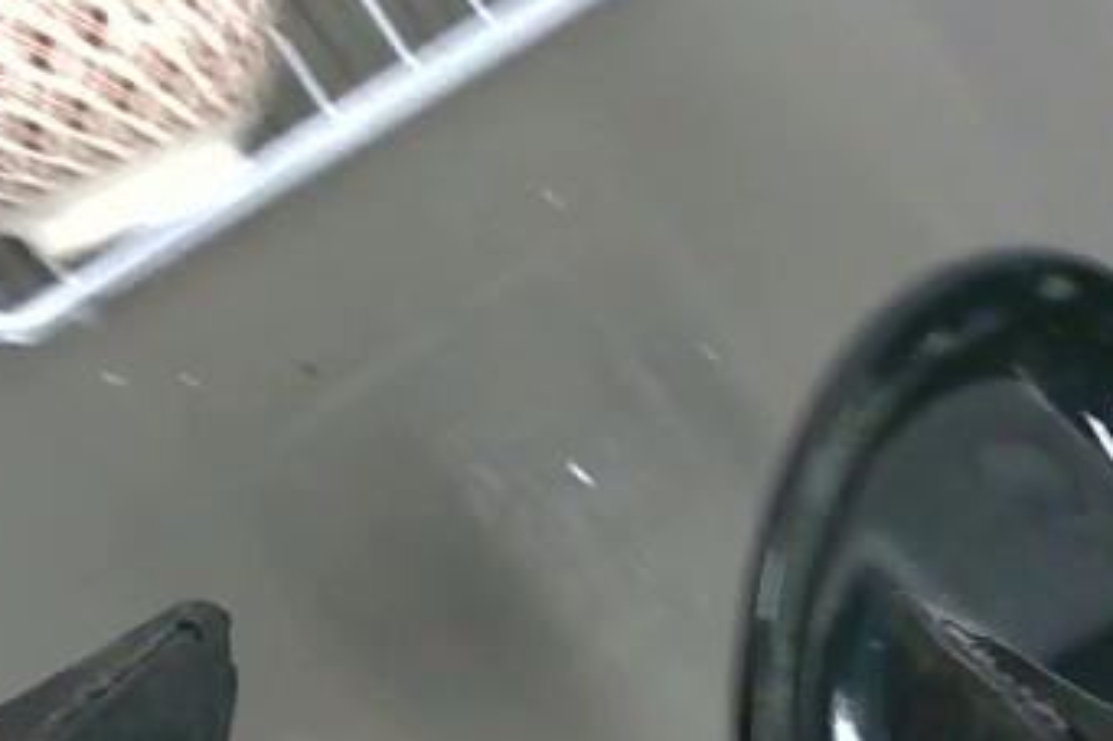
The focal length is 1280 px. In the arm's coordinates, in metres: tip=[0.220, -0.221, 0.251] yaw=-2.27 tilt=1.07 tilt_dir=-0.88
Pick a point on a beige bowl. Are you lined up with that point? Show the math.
Beige bowl: at (50, 70)
Where the gripper would land if lowered straight down: (307, 666)
Offset right in the image ≈ -0.069 m
Offset up in the image ≈ 0.113 m
Image right, in the arm's axes = (cos(yaw), sin(yaw)) = (cos(-2.27), sin(-2.27)) = (-0.644, -0.765)
Image up, in the arm's axes = (-sin(yaw), cos(yaw)) = (0.765, -0.644)
Move = offset right × image right + offset up × image up = -0.069 × (-0.644, -0.765) + 0.113 × (0.765, -0.644) = (0.131, -0.020) m
Goal = tip + move = (0.220, -0.221) + (0.131, -0.020) = (0.351, -0.241) m
Distance to move = √(0.131² + (-0.020)²) = 0.133 m
Lined up (within 0.02 m)? 0.133 ≥ 0.02, so no
